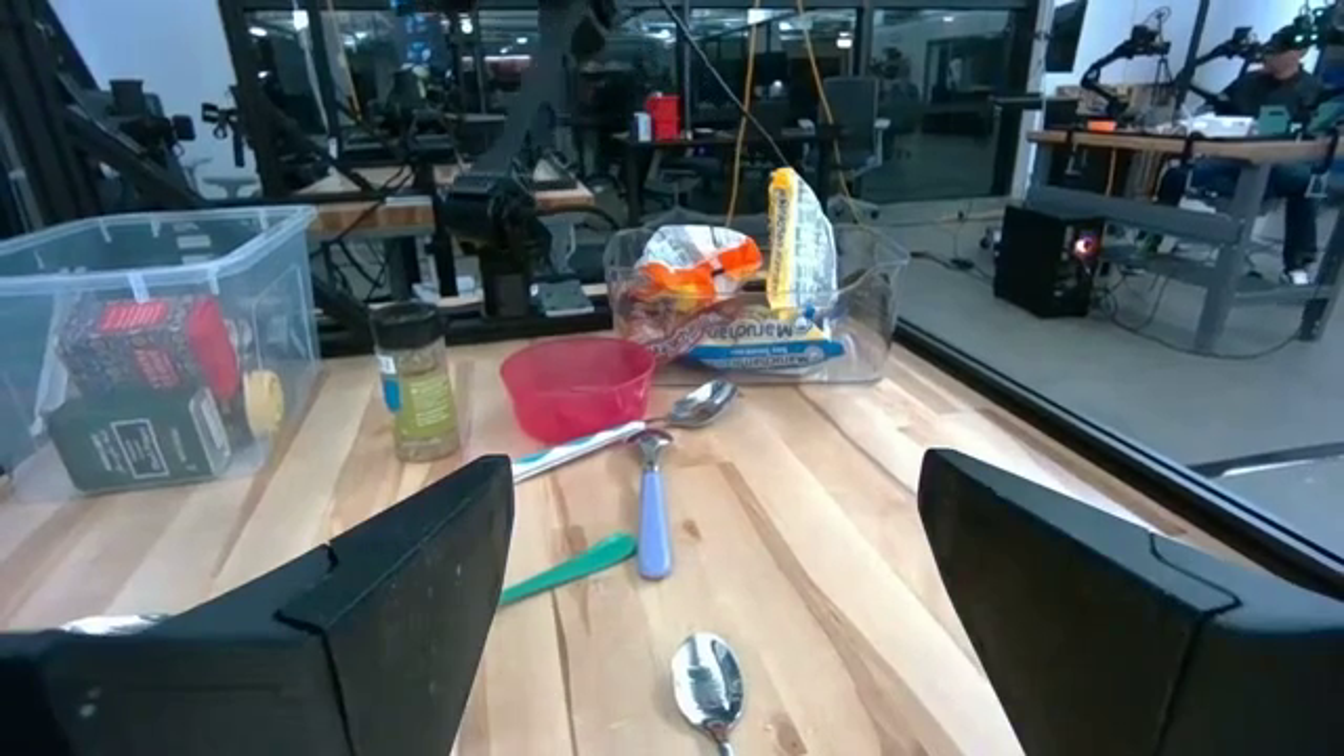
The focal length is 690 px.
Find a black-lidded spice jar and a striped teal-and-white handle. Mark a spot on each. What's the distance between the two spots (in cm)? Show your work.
Black-lidded spice jar: pixel (408, 326), depth ≈ 45.1 cm
Striped teal-and-white handle: pixel (530, 465), depth ≈ 45.3 cm
Gap in the image plane ≈ 12.1 cm
Depth gap = 45.3 - 45.1 = 0.2 cm
Straight-line distance = sqrt(gap in the image plane^2 + depth gap^2) = sqrt(12.1^2 + 0.2^2) = 12.1 cm
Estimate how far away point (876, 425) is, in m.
0.516
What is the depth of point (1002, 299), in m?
3.484
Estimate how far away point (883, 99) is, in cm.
507.4
